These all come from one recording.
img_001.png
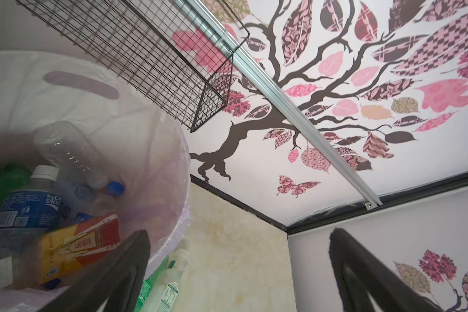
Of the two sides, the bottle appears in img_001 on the left.
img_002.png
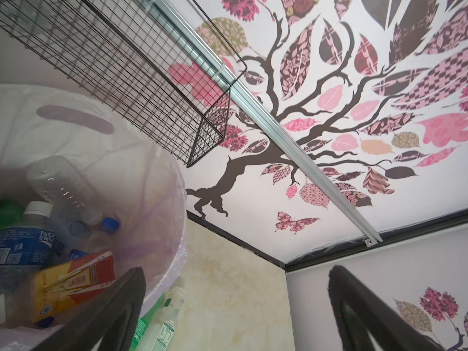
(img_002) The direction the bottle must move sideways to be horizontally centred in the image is right.
